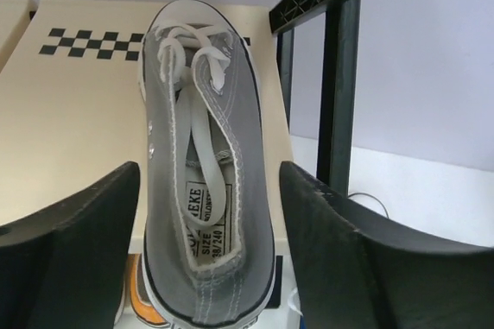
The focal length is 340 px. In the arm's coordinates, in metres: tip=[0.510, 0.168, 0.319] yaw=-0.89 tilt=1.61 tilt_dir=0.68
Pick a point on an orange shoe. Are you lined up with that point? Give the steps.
Orange shoe: pixel (143, 309)
Spot straight below the gripper: (205, 207)
Gap right in the picture ≈ -0.047 m
Gap up in the picture ≈ -0.007 m
Picture right, in the arm's axes = (cos(yaw), sin(yaw)) = (cos(-0.89), sin(-0.89)) = (0.629, -0.777)
Picture up, in the arm's axes = (-sin(yaw), cos(yaw)) = (0.777, 0.629)
Move = gap right × picture right + gap up × picture up = -0.047 × (0.629, -0.777) + (-0.007) × (0.777, 0.629) = (-0.035, 0.032) m
Goal = tip + move = (0.510, 0.168) + (-0.035, 0.032) = (0.475, 0.200) m
Length of the move = √((-0.035)² + 0.032²) = 0.047 m
Lined up (within 0.02 m)? 0.047 ≥ 0.02, so no
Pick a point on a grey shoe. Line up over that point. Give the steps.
Grey shoe: pixel (209, 255)
Spot straight below the gripper: (205, 207)
Gap right in the picture ≈ 0.002 m
Gap up in the picture ≈ -0.023 m
Picture right, in the arm's axes = (cos(yaw), sin(yaw)) = (cos(-0.89), sin(-0.89)) = (0.629, -0.777)
Picture up, in the arm's axes = (-sin(yaw), cos(yaw)) = (0.777, 0.629)
Move = gap right × picture right + gap up × picture up = 0.002 × (0.629, -0.777) + (-0.023) × (0.777, 0.629) = (-0.017, -0.016) m
Goal = tip + move = (0.510, 0.168) + (-0.017, -0.016) = (0.493, 0.152) m
Length of the move = √((-0.017)² + (-0.016)²) = 0.023 m
Lined up already (within 0.02 m)? 0.023 ≥ 0.02, so no
